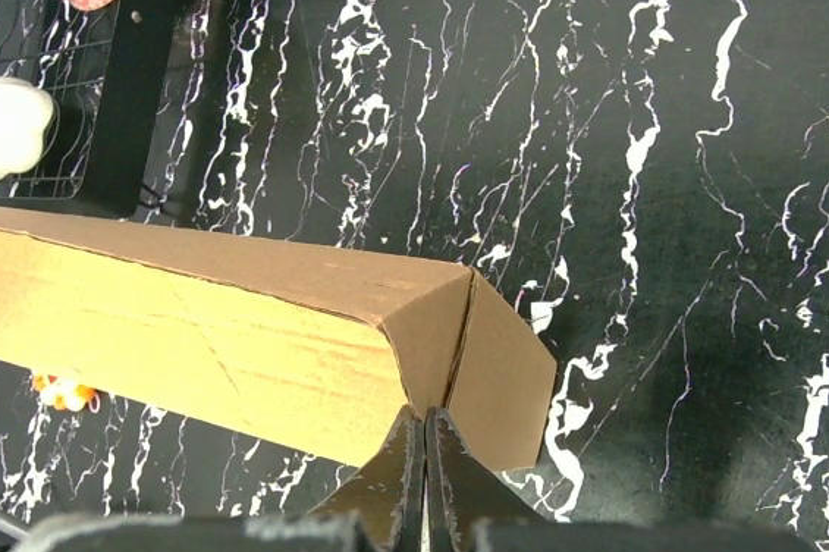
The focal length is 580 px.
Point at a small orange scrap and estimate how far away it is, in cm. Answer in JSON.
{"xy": [65, 395], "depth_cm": 48.7}
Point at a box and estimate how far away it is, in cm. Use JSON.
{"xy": [297, 345], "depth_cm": 17.6}
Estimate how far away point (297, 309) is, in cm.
17.3
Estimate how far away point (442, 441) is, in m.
0.116
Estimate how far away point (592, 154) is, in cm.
34.0
